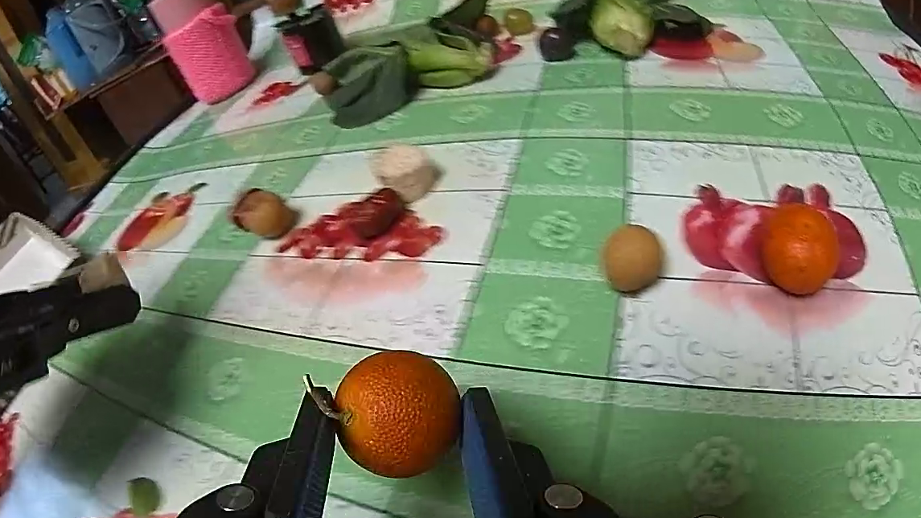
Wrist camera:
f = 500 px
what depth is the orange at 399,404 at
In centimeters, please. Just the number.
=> 10.9
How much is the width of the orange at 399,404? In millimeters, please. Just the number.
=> 28
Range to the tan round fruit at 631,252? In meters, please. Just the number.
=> 0.159
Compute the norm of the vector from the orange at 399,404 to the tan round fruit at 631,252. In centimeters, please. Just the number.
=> 10.4
